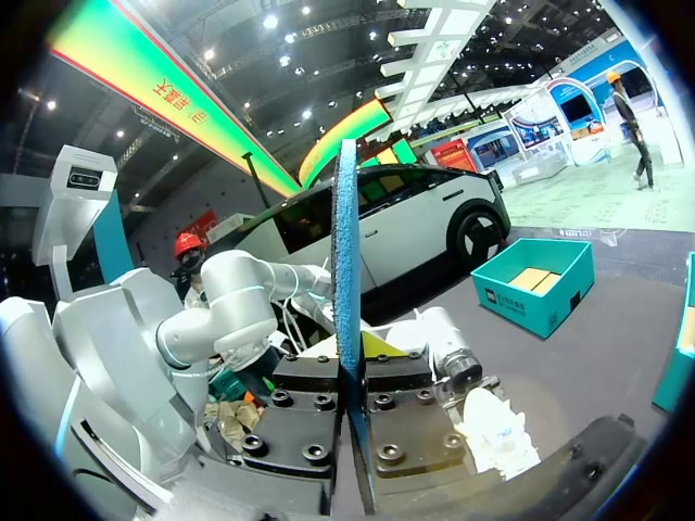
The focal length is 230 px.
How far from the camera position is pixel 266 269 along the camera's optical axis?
48.8 cm

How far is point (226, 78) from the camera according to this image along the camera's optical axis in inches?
151.02

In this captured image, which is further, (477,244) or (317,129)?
(317,129)

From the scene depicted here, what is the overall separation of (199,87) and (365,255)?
5511 millimetres

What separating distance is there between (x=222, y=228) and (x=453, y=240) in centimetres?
494.5

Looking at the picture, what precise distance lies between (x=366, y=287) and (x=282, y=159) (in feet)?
18.337

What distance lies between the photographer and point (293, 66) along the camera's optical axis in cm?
435.9

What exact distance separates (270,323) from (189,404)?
12.43 inches

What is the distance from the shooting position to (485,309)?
0.719 metres

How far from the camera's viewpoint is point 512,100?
5912 millimetres

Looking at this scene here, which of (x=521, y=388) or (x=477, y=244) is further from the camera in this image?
(x=477, y=244)

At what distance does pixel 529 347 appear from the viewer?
42.9cm

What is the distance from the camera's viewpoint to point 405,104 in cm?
635.6

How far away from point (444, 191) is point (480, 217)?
0.633m

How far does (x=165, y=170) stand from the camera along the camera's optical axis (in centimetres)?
490.6

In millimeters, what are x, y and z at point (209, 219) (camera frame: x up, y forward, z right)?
(928, 5930, -4313)

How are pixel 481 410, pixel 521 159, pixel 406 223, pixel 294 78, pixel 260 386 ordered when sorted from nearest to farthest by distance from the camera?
1. pixel 481 410
2. pixel 260 386
3. pixel 406 223
4. pixel 294 78
5. pixel 521 159

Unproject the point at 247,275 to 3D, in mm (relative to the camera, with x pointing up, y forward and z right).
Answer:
(-47, 410, -203)

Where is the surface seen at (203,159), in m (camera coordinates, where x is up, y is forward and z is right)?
(2.768, 5.504, -4.497)

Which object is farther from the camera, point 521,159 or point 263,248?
point 521,159

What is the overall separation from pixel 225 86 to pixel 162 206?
449.4cm

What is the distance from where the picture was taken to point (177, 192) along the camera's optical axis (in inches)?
225.93

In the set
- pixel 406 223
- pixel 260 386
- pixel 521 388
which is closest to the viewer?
pixel 521 388
